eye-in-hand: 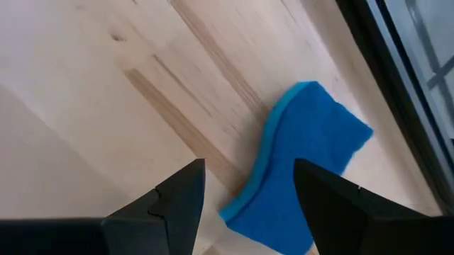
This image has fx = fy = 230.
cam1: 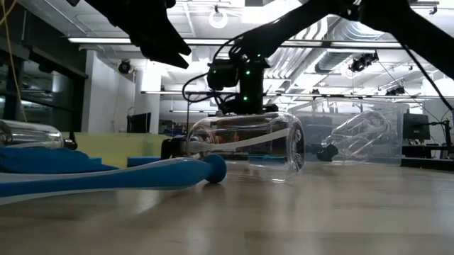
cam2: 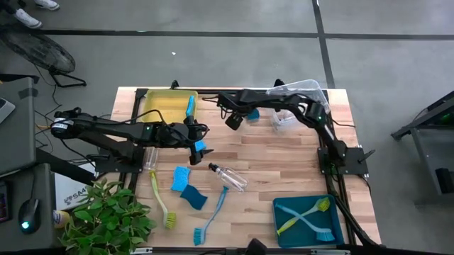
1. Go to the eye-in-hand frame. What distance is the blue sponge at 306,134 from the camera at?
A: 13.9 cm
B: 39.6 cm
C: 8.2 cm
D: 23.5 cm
A: 13.9 cm
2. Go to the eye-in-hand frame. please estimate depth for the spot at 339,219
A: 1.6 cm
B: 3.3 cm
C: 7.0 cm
C: 7.0 cm
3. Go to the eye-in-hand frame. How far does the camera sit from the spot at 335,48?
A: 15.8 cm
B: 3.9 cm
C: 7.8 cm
A: 15.8 cm
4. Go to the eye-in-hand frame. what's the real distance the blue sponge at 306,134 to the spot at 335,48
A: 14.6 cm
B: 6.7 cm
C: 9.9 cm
B: 6.7 cm
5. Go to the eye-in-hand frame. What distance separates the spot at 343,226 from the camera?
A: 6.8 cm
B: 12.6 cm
A: 6.8 cm
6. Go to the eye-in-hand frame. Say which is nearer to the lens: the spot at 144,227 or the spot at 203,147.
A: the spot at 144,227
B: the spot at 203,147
A: the spot at 144,227
